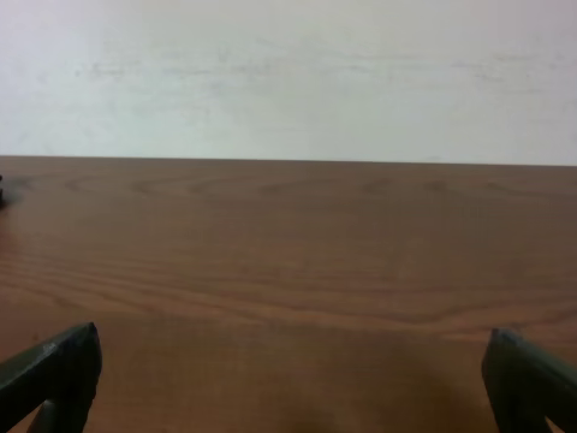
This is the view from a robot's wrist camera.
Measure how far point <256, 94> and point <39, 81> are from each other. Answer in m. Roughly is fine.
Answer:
I'd say 0.36 meters.
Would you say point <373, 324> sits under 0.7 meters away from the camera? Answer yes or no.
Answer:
yes
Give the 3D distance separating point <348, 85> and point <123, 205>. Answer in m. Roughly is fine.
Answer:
The distance is about 0.35 meters.
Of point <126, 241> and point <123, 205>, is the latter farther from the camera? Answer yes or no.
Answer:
yes
